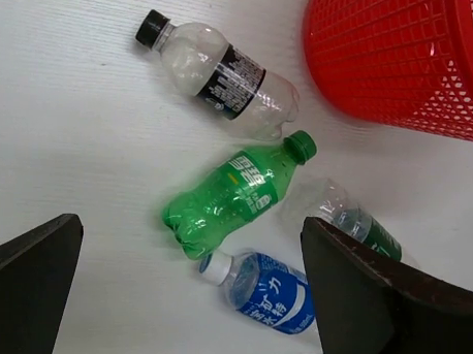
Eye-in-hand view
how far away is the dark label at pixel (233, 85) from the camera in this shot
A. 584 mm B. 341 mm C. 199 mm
B
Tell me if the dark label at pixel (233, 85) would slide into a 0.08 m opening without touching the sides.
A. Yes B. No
A
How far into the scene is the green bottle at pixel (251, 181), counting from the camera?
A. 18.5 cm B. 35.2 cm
B
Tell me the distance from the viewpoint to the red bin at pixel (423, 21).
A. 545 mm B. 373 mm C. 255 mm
C
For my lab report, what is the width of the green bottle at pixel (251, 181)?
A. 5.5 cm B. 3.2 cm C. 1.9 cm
A
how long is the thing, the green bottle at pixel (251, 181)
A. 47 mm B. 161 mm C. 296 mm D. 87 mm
B
